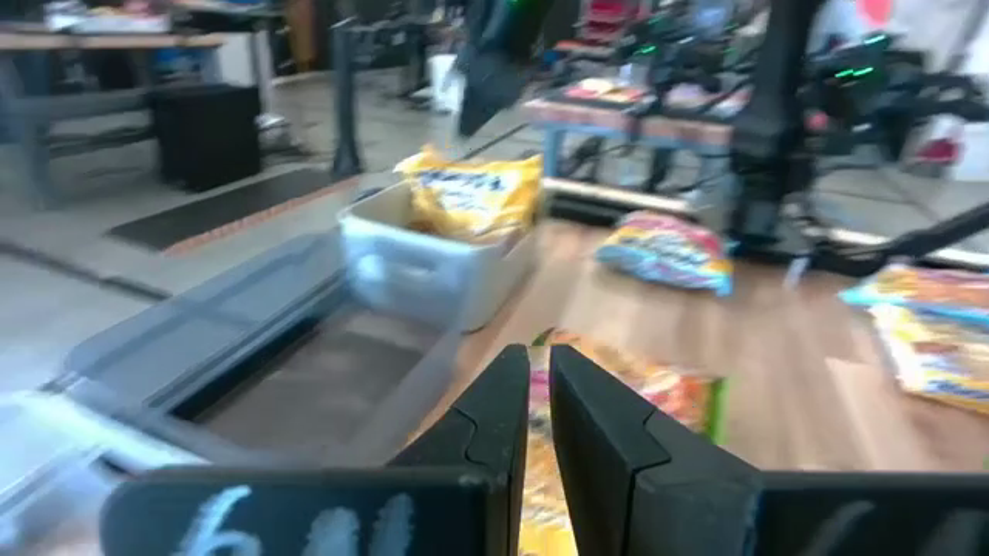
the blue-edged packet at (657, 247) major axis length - 13 cm
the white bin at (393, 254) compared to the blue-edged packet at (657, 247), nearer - the white bin
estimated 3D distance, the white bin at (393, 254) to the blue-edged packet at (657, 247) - 29 cm
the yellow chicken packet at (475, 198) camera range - 49 cm
